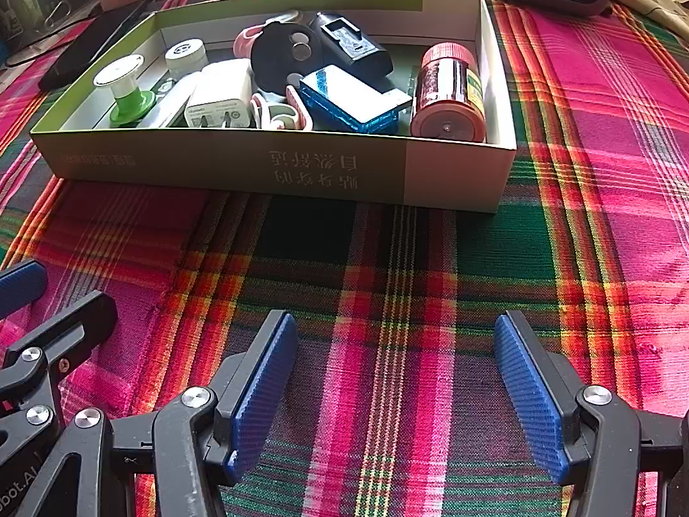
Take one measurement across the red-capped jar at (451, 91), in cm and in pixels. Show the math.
Real size: about 2.8 cm
Edges: (415, 88), (482, 94)
Apparent size = sqrt((482 - 415)^2 + (94 - 88)^2) = 67 px
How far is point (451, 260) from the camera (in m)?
0.142
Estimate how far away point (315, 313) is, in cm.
13.0
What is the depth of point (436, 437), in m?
0.104
